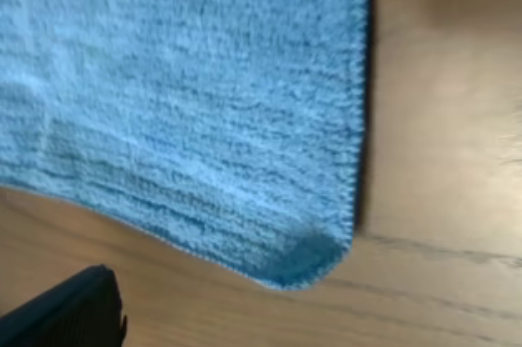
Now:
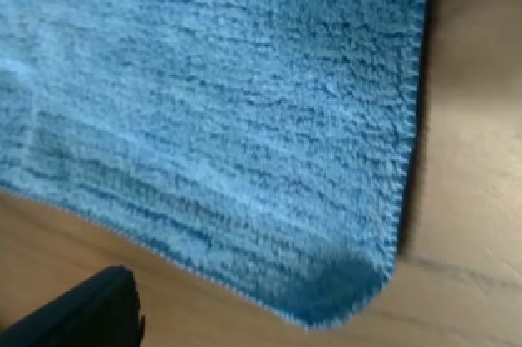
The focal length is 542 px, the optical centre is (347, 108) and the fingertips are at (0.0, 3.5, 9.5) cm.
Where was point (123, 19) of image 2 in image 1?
[127, 39]
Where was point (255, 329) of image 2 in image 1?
[242, 307]
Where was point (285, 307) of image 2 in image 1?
[265, 276]
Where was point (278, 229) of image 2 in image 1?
[259, 213]
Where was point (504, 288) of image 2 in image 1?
[440, 254]
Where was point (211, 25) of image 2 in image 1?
[201, 44]
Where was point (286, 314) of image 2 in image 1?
[266, 281]
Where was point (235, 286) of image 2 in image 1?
[225, 263]
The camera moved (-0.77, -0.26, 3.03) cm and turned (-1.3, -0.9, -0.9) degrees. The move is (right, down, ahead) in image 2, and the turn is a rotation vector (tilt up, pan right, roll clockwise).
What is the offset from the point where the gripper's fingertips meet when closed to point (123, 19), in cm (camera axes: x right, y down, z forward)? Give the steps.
Same point in image 1: (127, 39)
Lens distortion: small
Without the rotation = (127, 39) rotated by (1.3, 0.9, 0.9) degrees = (137, 24)
Shift in x = 137 - 123 = 14 px
Pixels from centre = 137 - 347 = -210 px
Depth = (focal length · move right - pixels from centre · move ahead) / shift = (542 · (-0.77) - (-210) · 3.03) / 14 = (-417.34 - (-636.3)) / 14 = 218.96 / 14 = 15.6 cm
Right of the camera = (x - centre x) · depth / focal length = (123 - 347) · 15.6 / 542 = -6.4 cm
Down from the camera = (y - centre y) · depth / focal length = (19 - 108) · 15.6 / 542 = -2.6 cm
From the fingertips = (right, down, depth) - fingertips = (-6.4, -2.6, 15.6) - (0.0, 3.5, 9.5) = (-6.4, -6.1, 6.1) cm
Between the fingers? no
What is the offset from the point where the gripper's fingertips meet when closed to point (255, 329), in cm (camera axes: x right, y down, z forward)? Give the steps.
Same point in image 1: (242, 307)
Lens distortion: small
Without the rotation = (242, 307) rotated by (1.3, 0.9, 0.9) degrees = (249, 291)
Shift in y = 291 - 329 = -38 px
Pixels from centre = 291 - 108 = 183 px
Depth = (focal length · move down - pixels from centre · move ahead) / shift = (542 · (-0.26) - 183 · 3.03) / (-38) = (-140.92 - 554.49) / (-38) = -695.41 / (-38) = 18.3 cm
Right of the camera = (x - centre x) · depth / focal length = (255 - 347) · 18.3 / 542 = -3.1 cm
Down from the camera = (y - centre y) · depth / focal length = (329 - 108) · 18.3 / 542 = 7.5 cm
From the fingertips = (right, down, depth) - fingertips = (-3.1, 7.5, 18.3) - (0.0, 3.5, 9.5) = (-3.1, 4.0, 8.8) cm
Between the fingers? no
